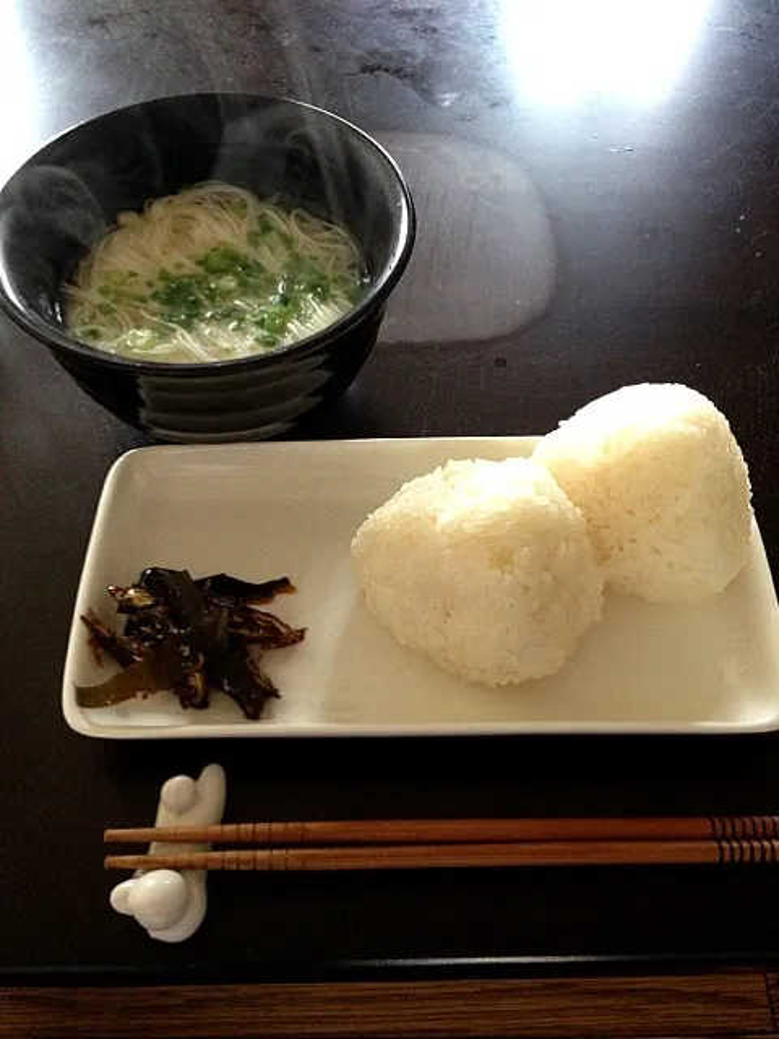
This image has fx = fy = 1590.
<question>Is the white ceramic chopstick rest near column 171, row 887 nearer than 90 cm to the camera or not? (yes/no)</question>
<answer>yes</answer>
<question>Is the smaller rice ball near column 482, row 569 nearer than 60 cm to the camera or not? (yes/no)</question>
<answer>yes</answer>
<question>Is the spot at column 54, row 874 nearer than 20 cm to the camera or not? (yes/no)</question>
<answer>no</answer>
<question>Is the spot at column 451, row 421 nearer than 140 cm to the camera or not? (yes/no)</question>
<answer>yes</answer>
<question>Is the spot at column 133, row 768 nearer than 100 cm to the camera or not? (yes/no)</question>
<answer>yes</answer>
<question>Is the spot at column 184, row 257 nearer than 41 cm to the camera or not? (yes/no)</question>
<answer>no</answer>
